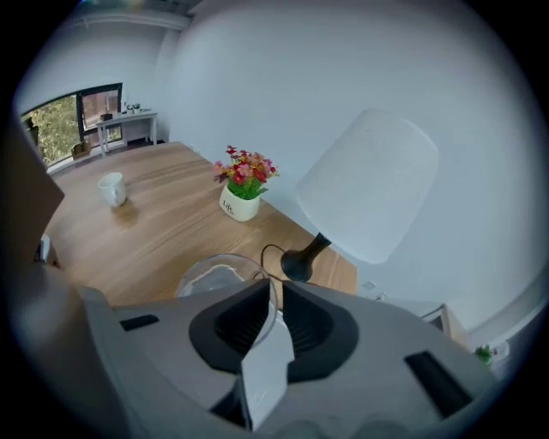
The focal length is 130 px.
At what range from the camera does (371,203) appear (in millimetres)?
120

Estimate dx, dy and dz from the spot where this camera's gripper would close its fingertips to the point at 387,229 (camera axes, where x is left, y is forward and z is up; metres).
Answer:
(-0.137, 0.016, 0.038)

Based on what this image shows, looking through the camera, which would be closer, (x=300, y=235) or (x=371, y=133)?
(x=371, y=133)

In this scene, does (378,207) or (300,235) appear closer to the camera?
(378,207)

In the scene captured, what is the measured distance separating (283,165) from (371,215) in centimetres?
83.8

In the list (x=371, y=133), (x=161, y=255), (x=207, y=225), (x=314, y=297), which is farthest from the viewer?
(x=207, y=225)

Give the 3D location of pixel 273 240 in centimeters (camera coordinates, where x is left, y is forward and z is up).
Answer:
(0.8, 38.0, -7.2)

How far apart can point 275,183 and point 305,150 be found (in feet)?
1.050

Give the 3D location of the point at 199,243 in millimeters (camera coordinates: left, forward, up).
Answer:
(186, 283, -67)

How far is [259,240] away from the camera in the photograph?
36.2cm

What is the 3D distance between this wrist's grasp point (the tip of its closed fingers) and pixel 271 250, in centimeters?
24.7

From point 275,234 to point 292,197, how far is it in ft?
1.886

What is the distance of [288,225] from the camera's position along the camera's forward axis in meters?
0.454

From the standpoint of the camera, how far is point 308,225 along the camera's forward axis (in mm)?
819

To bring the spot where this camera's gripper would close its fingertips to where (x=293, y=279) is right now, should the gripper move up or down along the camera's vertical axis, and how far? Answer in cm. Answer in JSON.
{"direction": "down", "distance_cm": 10.1}

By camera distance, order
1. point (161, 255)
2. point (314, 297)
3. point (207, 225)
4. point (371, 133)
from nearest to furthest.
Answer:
point (314, 297), point (371, 133), point (161, 255), point (207, 225)

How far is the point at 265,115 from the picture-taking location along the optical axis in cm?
78.9

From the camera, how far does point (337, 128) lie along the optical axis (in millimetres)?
617

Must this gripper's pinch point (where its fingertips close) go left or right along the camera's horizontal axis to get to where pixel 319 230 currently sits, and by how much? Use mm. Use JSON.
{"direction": "right", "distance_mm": 60}

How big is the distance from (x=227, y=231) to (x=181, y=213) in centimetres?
14.9

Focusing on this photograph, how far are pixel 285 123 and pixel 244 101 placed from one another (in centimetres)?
43.5

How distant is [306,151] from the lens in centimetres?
76.7

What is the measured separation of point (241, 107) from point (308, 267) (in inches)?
47.52

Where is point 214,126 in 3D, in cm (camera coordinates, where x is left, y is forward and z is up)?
(60.4, 105.3, 89.0)

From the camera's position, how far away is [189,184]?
0.414m

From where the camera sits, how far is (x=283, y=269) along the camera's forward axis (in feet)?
1.026

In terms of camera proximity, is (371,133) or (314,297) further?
(371,133)
